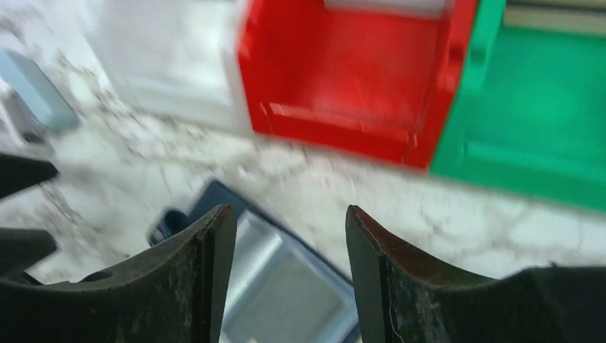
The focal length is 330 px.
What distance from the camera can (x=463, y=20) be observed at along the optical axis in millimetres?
168

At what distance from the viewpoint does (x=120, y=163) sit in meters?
0.305

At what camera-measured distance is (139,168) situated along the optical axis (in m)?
0.299

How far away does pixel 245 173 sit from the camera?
27.1 centimetres

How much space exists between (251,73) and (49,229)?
10.93 inches

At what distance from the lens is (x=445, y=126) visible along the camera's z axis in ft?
0.584

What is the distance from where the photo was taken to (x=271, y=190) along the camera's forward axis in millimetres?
265

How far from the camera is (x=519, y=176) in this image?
183mm

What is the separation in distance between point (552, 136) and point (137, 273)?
249 mm

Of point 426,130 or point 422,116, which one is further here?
point 422,116

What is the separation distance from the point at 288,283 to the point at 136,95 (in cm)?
18.6

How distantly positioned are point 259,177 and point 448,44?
16.3 cm

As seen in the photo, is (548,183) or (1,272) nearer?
(1,272)

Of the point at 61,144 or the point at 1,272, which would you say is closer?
the point at 1,272

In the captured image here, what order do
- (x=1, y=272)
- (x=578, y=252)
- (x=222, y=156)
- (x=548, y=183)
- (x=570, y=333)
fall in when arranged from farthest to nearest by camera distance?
(x=222, y=156)
(x=578, y=252)
(x=548, y=183)
(x=1, y=272)
(x=570, y=333)

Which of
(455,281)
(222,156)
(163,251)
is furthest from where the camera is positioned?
(222,156)

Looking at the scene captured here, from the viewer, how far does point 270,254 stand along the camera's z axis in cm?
25.4

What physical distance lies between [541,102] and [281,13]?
182 mm

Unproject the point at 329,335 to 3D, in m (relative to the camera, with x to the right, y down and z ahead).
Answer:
(0.019, 0.116, 0.235)

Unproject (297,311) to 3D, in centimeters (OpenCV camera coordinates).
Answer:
(-0.4, 10.2, 24.2)

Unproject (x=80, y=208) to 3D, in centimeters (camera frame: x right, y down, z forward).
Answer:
(-21.4, 3.5, 31.5)

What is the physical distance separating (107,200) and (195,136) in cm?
10.9

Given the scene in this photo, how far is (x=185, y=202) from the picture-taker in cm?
28.5
